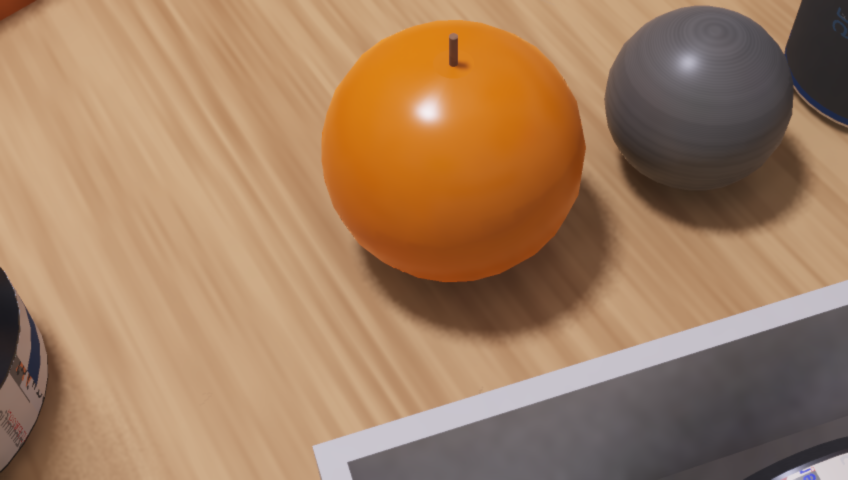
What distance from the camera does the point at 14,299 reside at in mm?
299

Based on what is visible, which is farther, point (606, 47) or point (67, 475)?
point (606, 47)

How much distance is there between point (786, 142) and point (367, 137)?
164mm

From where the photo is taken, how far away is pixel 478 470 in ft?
0.812

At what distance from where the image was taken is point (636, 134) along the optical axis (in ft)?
1.078

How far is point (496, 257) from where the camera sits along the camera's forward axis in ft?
0.990

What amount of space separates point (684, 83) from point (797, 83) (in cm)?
8.4

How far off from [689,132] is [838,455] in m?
0.121

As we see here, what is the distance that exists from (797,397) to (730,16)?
0.120 metres

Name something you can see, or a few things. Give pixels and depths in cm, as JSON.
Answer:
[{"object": "ball", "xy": [699, 98], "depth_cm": 31.4}]

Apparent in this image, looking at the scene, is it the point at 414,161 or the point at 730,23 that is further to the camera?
the point at 730,23

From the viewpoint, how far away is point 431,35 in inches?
11.89

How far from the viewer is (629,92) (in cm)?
32.7

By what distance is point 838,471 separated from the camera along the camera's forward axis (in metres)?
0.224

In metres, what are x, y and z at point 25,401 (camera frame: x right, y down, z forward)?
(-0.113, 0.046, 0.298)

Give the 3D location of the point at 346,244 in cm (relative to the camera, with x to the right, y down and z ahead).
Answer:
(-2.6, 0.1, 34.8)

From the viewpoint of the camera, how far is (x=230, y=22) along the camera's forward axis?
412 mm
